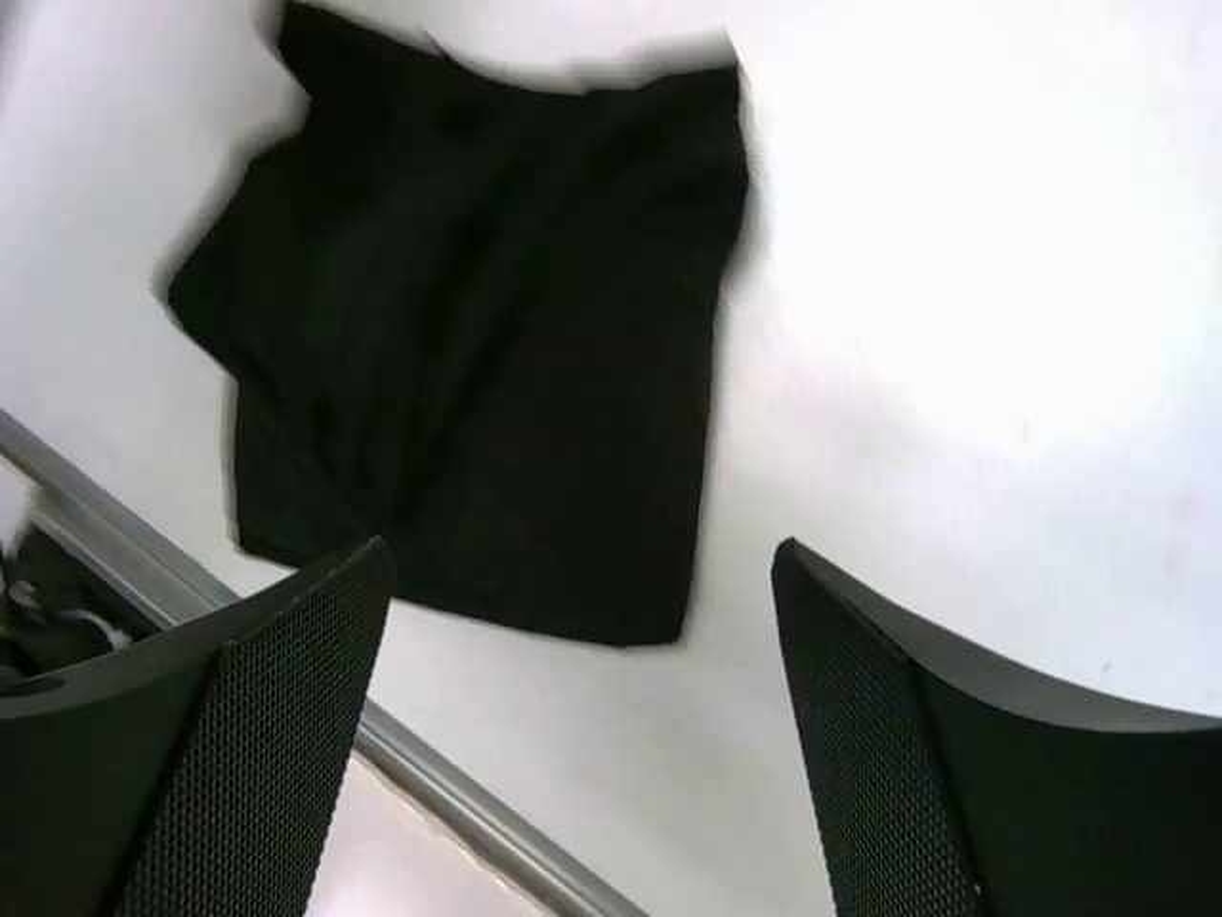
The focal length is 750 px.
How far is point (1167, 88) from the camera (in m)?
0.277
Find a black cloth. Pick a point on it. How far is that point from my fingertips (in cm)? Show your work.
Where the fingertips would meet: at (579, 553), depth ≈ 14.9 cm
Black cloth: at (451, 291), depth ≈ 36.6 cm
Ahead = object depth − fingertip depth = 36.6 − 14.9 = 21.7 cm
Right of the fingertips ≈ -7.2 cm
Down from the fingertips ≈ -10.4 cm
Distance = √(ahead² + right² + down²) = √(21.7² + (-7.2)² + (-10.4)²) = 25.1 cm
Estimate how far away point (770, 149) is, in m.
0.325
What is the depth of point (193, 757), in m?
0.081
